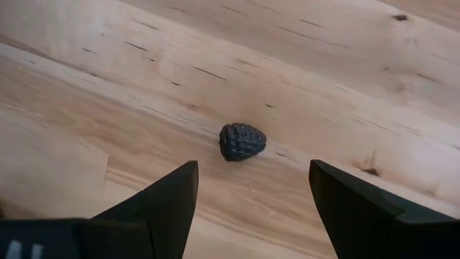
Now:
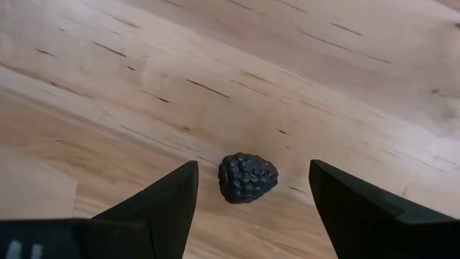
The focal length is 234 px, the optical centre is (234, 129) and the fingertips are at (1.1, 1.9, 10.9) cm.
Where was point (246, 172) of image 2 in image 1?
[239, 134]
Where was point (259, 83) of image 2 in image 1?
[249, 67]
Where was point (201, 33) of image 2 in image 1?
[203, 31]
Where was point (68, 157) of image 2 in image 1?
[102, 134]
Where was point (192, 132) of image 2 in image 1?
[198, 108]
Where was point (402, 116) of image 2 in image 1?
[362, 90]
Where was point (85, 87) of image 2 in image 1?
[117, 76]
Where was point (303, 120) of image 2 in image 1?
[286, 96]
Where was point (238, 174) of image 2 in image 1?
[234, 136]
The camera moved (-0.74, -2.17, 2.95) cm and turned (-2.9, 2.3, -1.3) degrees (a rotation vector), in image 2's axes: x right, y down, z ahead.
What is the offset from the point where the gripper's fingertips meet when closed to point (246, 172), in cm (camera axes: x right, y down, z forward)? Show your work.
In image 1: (239, 134)
Lens distortion: small
Without the rotation = (239, 134) rotated by (2.9, -2.3, 1.3) degrees = (230, 122)
Disparity in y = 122 − 172 = -50 px
Pixels from centre = 122 − 129 = -7 px
Depth = (focal length × move down − pixels from centre × move ahead) / disparity = (234 × (-2.17) − (-7) × 2.95) / (-50) = (-507.78 − (-20.65)) / (-50) = -487.13 / (-50) = 9.7 cm
Right of the camera = (x − centre x) × depth / focal length = (246 − 234) × 9.7 / 234 = 0.5 cm
Down from the camera = (y − centre y) × depth / focal length = (172 − 129) × 9.7 / 234 = 1.8 cm
From the fingertips = (right, down, depth) − fingertips = (0.5, 1.8, 9.7) − (1.1, 1.9, 10.9) = (-0.6, -0.1, -1.2) cm
Would the fingertips close on that exact spot? yes
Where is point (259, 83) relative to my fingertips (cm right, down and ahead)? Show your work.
In image 1: (249, 67)
Lens distortion: small
Without the rotation = (249, 67) rotated by (2.9, -2.3, 1.3) degrees = (241, 55)
Disparity in y = 55 − 83 = -28 px
Pixels from centre = 55 − 129 = -74 px
Depth = (focal length × move down − pixels from centre × move ahead) / disparity = (234 × (-2.17) − (-74) × 2.95) / (-28) = (-507.78 − (-218.3)) / (-28) = -289.48 / (-28) = 10.3 cm
Right of the camera = (x − centre x) × depth / focal length = (259 − 234) × 10.3 / 234 = 1.1 cm
Down from the camera = (y − centre y) × depth / focal length = (83 − 129) × 10.3 / 234 = -2.0 cm
From the fingertips = (right, down, depth) − fingertips = (1.1, -2.0, 10.3) − (1.1, 1.9, 10.9) = (0.0, -3.9, -0.6) cm
Would the fingertips close on that exact spot? no
